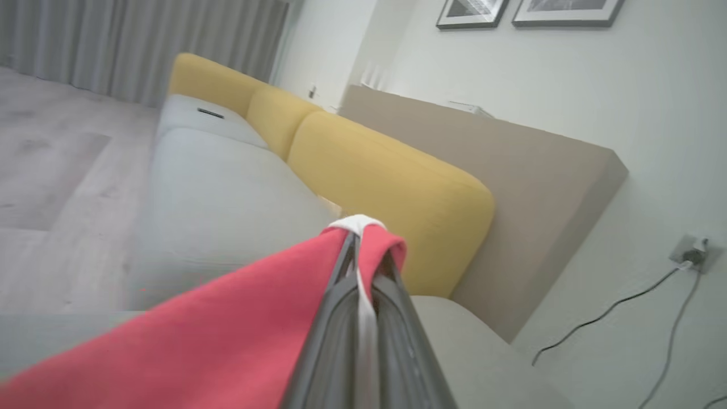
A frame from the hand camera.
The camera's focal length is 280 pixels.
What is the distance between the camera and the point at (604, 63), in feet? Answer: 3.2
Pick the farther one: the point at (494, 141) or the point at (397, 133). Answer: point at (397, 133)
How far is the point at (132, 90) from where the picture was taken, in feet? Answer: 9.1
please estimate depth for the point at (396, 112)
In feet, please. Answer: 4.7
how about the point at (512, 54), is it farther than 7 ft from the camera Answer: No
